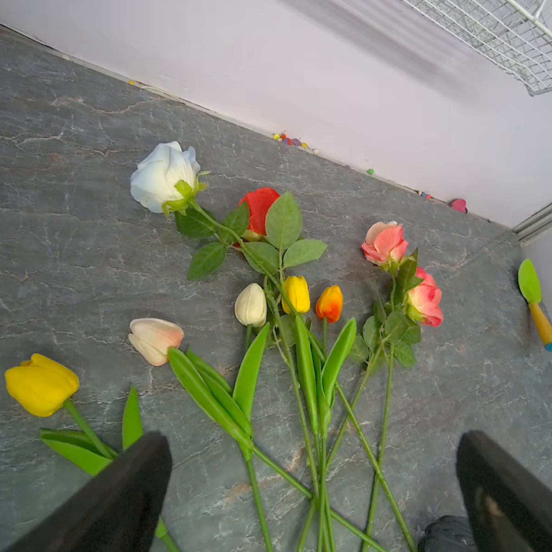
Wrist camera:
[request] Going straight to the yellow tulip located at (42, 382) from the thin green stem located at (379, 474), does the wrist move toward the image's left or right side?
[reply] Left
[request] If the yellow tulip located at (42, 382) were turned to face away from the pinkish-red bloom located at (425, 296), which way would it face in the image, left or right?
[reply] Left
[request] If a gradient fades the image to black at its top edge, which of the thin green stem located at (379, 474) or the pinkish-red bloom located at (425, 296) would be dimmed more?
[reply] The pinkish-red bloom
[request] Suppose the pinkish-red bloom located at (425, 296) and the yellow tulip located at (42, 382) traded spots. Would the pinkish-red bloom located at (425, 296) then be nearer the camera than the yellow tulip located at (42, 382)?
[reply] Yes
